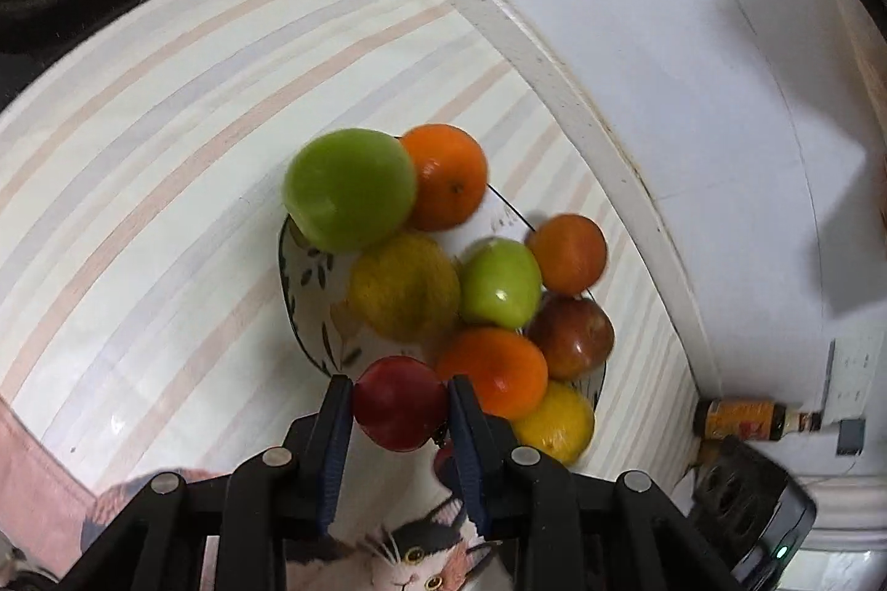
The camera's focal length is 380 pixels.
The span of the small red fruit from edge to edge is 29 mm.
The distance from the small red fruit at pixel (401, 402) to the fruit plate at pixel (306, 293) is 100 mm.
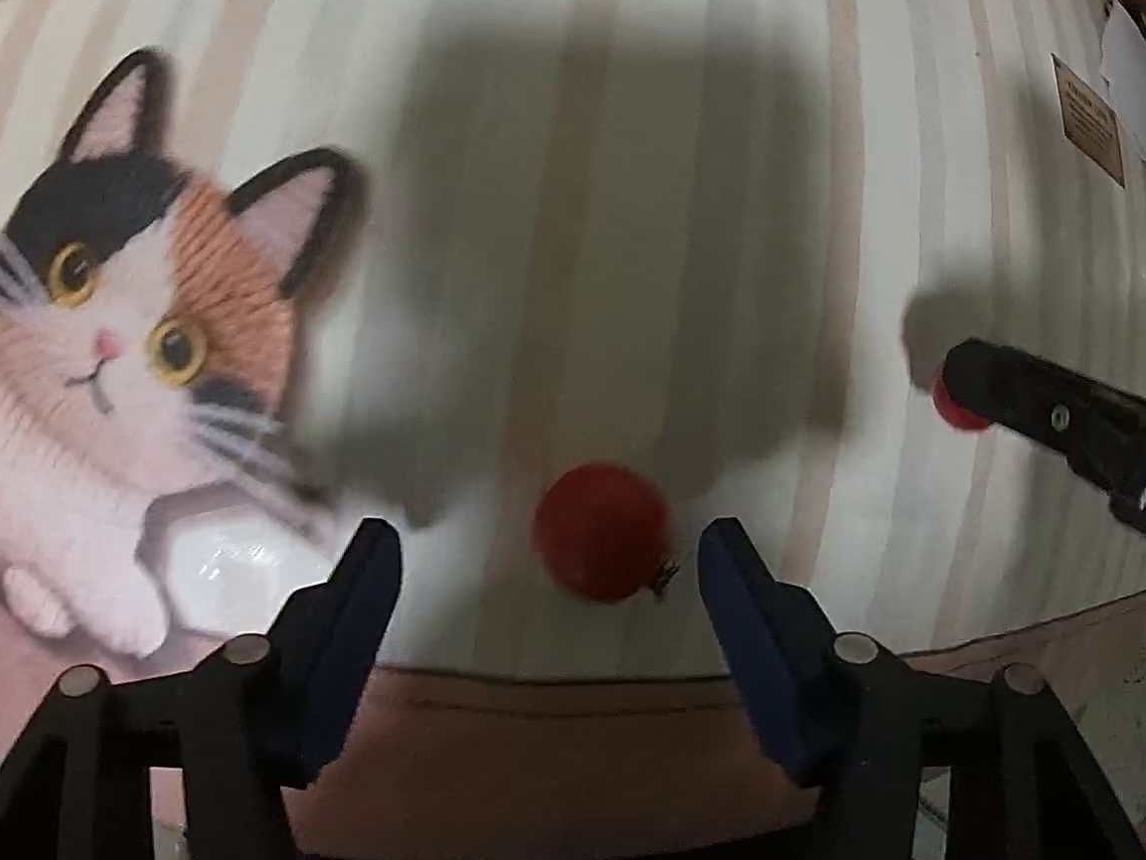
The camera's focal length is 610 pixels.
The span of the red cherry tomato from edge to edge is 31 mm.
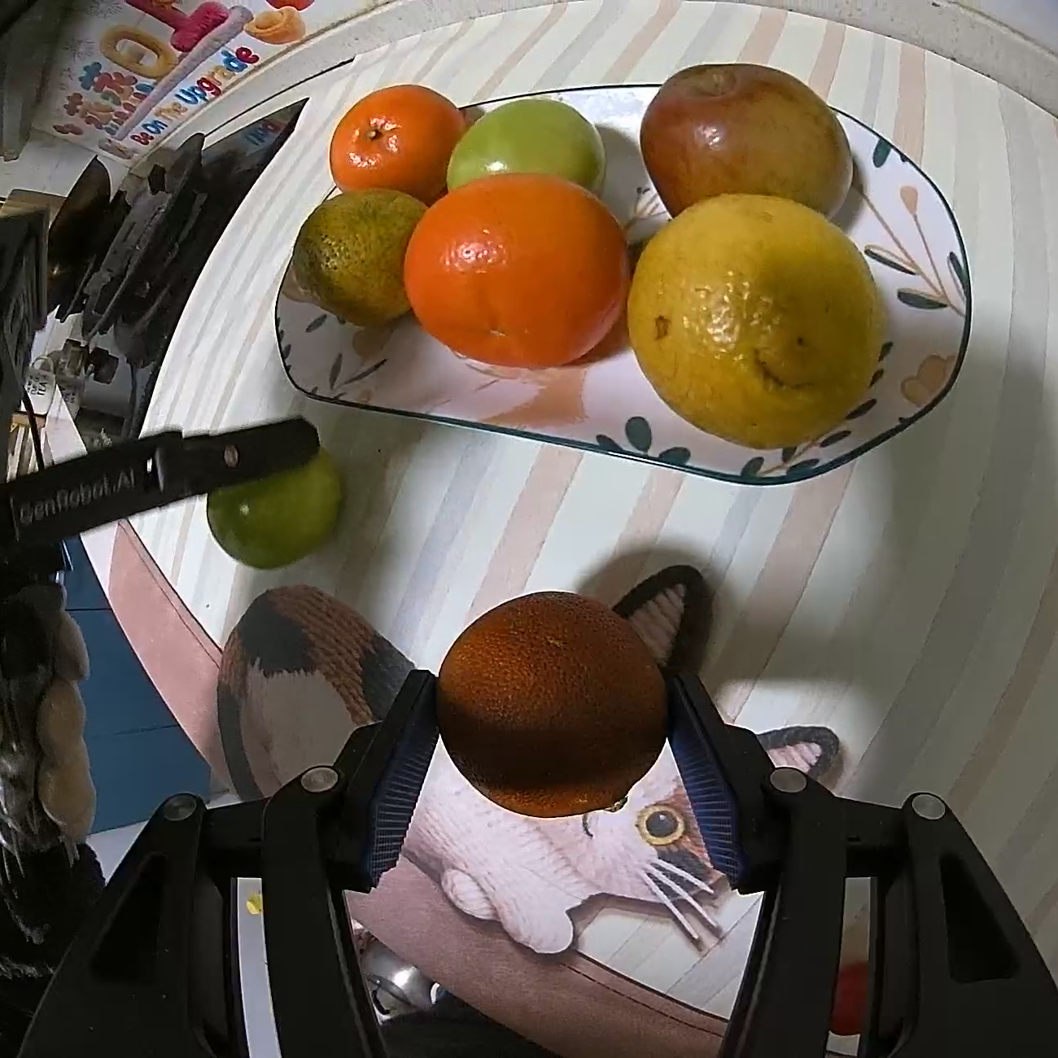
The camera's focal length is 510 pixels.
The span of the dark brown-orange fruit from edge to edge is 48 mm.
